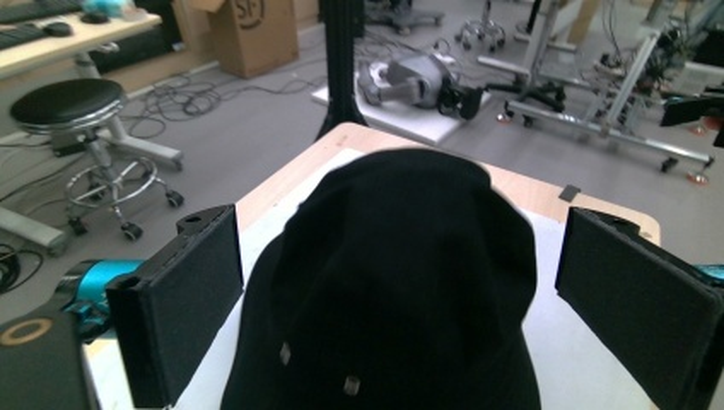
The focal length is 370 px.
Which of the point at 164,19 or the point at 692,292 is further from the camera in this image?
the point at 164,19

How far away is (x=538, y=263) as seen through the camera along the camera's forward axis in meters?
0.489

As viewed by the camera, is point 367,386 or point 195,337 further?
point 367,386

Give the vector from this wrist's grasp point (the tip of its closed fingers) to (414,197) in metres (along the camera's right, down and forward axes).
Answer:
(0.018, -0.012, 0.085)

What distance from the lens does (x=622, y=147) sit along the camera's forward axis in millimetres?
1887

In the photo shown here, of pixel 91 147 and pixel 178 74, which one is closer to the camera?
pixel 91 147

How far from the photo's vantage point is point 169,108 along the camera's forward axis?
2.142 m

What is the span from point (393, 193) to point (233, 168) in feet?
5.361

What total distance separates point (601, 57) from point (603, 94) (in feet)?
2.689

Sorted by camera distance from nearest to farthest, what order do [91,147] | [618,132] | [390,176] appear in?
[390,176]
[91,147]
[618,132]

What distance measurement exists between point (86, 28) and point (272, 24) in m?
1.402

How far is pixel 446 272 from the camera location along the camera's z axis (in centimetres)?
18.7

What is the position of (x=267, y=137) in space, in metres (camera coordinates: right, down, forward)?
(-0.492, -0.350, 1.917)

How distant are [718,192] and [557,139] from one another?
27.23 inches

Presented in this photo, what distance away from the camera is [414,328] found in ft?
0.607

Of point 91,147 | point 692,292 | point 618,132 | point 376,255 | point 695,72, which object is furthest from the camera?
point 695,72

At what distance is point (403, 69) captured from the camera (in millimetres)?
2030

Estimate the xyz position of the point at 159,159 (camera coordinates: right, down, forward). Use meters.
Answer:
(-0.918, -0.206, 1.671)

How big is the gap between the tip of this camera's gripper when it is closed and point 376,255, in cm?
7.1

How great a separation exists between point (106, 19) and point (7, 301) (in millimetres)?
994

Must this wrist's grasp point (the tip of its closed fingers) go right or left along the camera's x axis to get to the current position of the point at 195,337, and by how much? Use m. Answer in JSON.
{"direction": "left", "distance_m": 0.043}

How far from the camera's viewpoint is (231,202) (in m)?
1.526

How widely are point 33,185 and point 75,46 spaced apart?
0.828 m

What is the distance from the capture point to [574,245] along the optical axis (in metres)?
0.093

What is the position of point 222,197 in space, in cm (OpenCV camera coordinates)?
(-58.4, -3.3, 155.0)

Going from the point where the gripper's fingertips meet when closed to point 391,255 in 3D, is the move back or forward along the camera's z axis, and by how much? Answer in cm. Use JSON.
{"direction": "forward", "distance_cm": 7.0}

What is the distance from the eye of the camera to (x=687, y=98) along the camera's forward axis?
0.344 m
